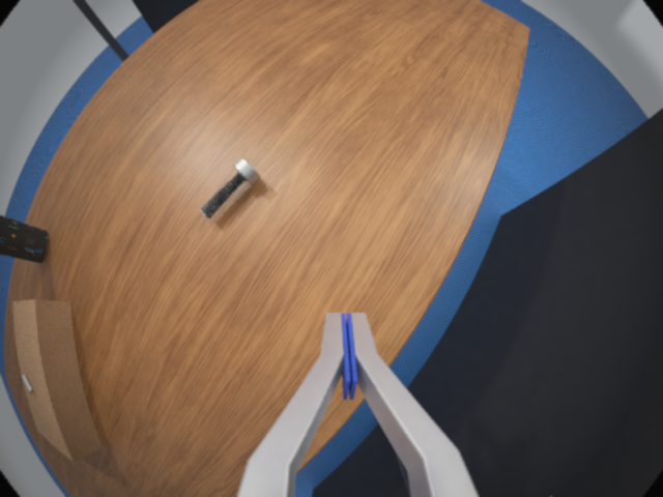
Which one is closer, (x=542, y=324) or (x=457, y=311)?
(x=542, y=324)

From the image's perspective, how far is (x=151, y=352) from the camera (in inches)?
6.53

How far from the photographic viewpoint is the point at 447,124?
19.0cm

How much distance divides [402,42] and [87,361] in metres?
0.531

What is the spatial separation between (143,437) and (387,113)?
15.81 inches

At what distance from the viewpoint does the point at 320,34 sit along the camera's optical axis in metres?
0.225

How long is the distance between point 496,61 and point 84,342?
2.037 ft

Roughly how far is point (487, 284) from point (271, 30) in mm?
875

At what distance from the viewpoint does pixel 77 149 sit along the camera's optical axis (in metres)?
0.228

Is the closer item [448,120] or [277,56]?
[448,120]

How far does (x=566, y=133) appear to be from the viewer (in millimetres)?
955

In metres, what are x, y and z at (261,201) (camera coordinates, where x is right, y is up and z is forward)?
(-0.054, 0.036, 0.184)

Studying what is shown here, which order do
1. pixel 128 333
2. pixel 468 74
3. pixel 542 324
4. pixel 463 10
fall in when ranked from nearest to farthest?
pixel 128 333 → pixel 468 74 → pixel 463 10 → pixel 542 324

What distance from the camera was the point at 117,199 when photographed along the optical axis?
0.198 metres

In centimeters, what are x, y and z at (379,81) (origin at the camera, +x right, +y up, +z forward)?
(4.8, 16.5, 20.3)

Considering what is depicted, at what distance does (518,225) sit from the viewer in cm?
69.2

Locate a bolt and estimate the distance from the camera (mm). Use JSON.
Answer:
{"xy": [236, 181], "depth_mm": 172}

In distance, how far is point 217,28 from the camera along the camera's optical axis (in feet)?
0.818
